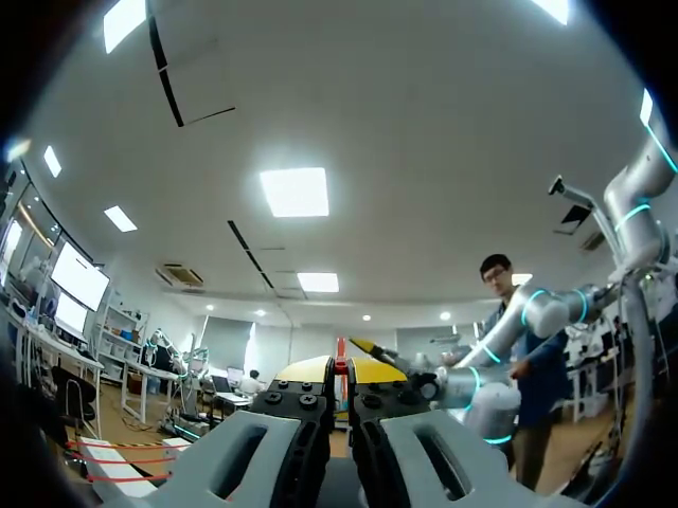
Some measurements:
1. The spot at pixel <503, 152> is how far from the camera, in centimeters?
Estimated at 140 cm.
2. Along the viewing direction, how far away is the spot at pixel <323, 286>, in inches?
Roughly 141 in from the viewpoint.
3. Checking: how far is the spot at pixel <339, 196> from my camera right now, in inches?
The depth is 80 in.
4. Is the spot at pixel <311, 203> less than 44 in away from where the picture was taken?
no
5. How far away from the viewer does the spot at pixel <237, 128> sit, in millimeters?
Close to 1390 mm.
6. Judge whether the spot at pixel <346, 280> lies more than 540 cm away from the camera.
no
